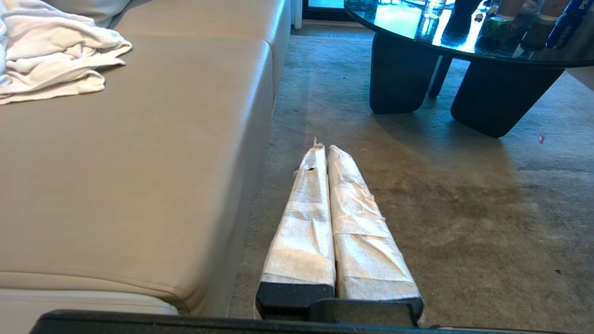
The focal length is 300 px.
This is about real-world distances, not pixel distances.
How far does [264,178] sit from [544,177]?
3.387ft

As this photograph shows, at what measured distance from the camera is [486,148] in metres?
1.214

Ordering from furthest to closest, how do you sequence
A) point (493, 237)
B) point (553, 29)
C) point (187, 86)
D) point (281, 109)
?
1. point (281, 109)
2. point (553, 29)
3. point (493, 237)
4. point (187, 86)

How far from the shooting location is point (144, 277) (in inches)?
12.80

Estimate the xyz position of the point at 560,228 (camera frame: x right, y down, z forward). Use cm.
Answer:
(82.9, 17.6, 93.1)

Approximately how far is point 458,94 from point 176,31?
1146mm

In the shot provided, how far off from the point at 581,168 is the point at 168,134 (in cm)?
145.8

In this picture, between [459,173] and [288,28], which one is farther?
[288,28]

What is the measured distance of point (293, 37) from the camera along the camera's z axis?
2.026 meters

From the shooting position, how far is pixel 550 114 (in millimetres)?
1415

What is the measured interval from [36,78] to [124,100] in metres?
0.203

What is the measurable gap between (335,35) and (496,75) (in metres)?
1.226

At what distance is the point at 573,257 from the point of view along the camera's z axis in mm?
860

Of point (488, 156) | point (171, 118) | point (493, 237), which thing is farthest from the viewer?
point (488, 156)

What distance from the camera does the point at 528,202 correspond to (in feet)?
3.306

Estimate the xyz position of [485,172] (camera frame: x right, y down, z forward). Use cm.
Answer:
(70.9, 0.0, 111.3)

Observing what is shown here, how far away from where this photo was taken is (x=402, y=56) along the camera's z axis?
1.157m

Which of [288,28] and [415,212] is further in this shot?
[288,28]

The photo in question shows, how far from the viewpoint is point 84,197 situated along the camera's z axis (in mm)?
400

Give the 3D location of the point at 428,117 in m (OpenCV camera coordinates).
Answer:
(0.604, -0.251, 1.364)

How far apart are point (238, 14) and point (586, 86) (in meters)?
1.907

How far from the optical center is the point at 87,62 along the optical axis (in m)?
0.650
